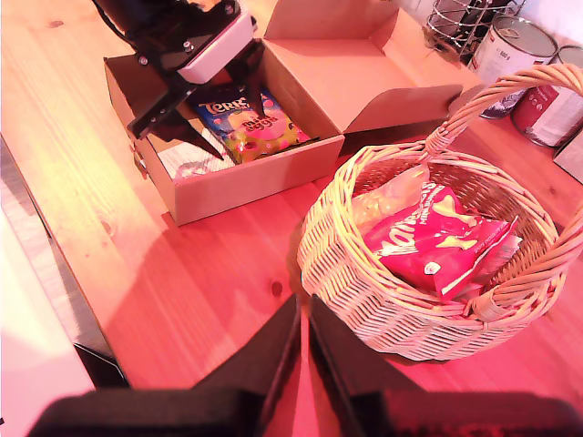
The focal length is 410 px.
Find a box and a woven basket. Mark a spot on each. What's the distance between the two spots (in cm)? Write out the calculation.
Box: pixel (352, 68), depth ≈ 58.2 cm
Woven basket: pixel (395, 318), depth ≈ 29.8 cm
Gap in the image plane ≈ 28.5 cm
Depth gap = 58.2 − 29.8 = 28.4 cm
Distance = √(gap in the image plane² + depth gap²) = √(28.5² + 28.4²) = 40.2 cm
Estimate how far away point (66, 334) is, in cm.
33.4
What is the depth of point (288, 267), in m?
0.427
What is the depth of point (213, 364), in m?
0.356
